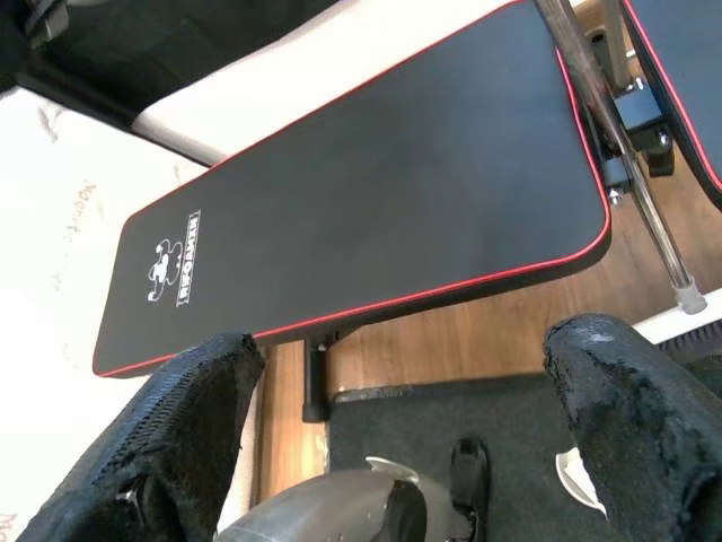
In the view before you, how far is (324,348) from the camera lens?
0.944 m

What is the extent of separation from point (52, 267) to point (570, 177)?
2.502 ft

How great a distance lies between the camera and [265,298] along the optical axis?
43.7 centimetres

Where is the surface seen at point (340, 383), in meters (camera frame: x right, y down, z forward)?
(-0.044, 0.235, 0.913)

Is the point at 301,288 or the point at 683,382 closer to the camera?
the point at 683,382

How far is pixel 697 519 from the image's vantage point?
0.207 ft

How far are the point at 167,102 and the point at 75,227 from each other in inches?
15.12

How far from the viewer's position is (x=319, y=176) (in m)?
0.435

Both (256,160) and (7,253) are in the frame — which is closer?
(256,160)

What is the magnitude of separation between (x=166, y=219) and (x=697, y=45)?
55.1 cm

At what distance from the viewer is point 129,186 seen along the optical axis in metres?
0.882

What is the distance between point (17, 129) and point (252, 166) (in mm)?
543

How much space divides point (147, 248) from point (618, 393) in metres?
0.613

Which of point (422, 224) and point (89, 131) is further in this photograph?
point (89, 131)

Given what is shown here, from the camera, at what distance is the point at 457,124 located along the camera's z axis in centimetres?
36.2

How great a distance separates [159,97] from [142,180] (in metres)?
0.205

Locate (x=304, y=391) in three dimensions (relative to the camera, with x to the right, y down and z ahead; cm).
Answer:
(-11.8, 25.7, 93.3)

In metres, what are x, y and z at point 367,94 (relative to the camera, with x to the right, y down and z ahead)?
(0.005, -0.160, 0.428)

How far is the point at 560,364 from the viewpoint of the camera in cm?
9.3

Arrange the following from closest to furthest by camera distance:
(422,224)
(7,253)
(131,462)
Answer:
(131,462), (422,224), (7,253)

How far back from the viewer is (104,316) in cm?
62.0

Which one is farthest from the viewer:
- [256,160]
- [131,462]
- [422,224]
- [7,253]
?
[7,253]

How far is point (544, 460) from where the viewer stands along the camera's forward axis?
0.693m
